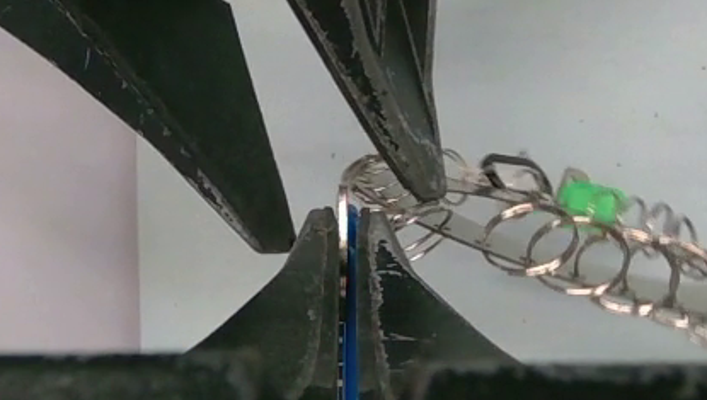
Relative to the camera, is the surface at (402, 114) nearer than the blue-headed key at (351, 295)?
no
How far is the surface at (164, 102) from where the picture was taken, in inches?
Somewhere near 6.5 in.
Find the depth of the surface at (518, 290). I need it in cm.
The depth is 47.9 cm.
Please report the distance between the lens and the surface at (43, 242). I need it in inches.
Close to 25.9 in.
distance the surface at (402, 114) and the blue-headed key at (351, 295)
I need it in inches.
2.4 in
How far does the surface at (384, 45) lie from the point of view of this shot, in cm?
About 15.7 cm from the camera.
